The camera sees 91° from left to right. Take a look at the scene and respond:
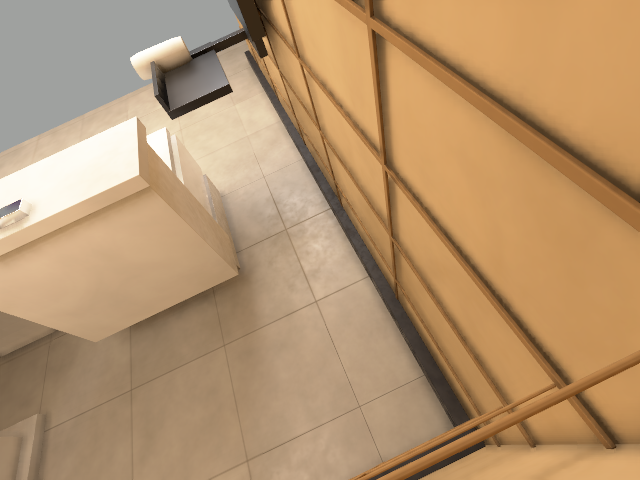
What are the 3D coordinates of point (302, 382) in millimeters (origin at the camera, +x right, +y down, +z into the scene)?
(-76, 619, 1376)

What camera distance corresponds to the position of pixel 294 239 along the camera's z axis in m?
1.799

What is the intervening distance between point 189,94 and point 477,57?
139.9 centimetres

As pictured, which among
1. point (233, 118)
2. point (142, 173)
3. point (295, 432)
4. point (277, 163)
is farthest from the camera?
point (233, 118)

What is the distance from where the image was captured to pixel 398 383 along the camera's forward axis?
128.5 cm

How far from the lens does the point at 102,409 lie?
1.527m

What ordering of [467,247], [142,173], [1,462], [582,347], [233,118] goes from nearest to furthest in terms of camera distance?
[582,347], [467,247], [142,173], [1,462], [233,118]

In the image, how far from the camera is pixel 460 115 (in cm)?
39.2

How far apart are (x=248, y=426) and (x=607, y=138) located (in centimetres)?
148.6

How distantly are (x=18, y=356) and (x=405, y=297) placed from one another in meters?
2.194

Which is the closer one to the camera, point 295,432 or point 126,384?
point 295,432

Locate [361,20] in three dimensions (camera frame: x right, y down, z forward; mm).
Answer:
(65, -344, 496)

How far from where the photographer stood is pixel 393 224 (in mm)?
925

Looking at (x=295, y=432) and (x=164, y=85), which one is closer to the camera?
(x=295, y=432)

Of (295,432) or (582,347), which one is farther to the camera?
(295,432)

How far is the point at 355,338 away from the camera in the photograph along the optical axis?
56.00 inches

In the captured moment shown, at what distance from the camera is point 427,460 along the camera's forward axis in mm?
177

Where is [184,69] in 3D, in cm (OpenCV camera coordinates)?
(-66.9, -84.2, 156.2)

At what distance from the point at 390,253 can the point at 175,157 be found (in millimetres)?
1273

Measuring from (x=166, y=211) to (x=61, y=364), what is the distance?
4.314 feet

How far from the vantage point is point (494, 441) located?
0.887m

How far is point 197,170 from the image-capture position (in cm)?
194.1

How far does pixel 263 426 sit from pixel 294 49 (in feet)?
4.843
